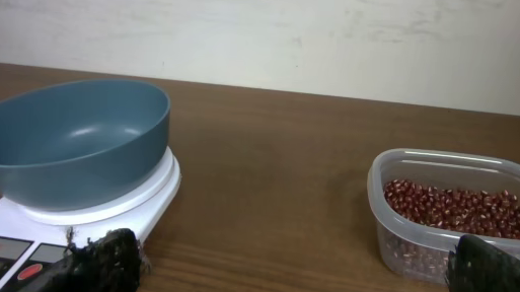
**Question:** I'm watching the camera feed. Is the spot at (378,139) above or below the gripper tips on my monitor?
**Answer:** In the image, the spot at (378,139) is above the gripper tips.

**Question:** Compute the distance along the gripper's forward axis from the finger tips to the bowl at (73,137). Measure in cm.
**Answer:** 25.4 centimeters more.

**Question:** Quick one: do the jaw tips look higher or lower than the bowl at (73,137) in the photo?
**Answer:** In the photo, the jaw tips appear lower than the bowl at (73,137).

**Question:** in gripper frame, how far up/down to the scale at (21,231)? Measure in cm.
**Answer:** Move the gripper 12.7 centimeters down.

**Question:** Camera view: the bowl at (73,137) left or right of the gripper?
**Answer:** Left, judging by the image.

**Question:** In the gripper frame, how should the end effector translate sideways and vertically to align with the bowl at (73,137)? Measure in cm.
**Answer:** Move 25.4 centimeters to the left and 8.9 centimeters down.

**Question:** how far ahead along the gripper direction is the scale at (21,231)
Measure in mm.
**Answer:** Still 145 millimeters.

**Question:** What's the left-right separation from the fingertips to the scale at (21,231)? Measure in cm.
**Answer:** 24.0 centimeters to the left, roughly.

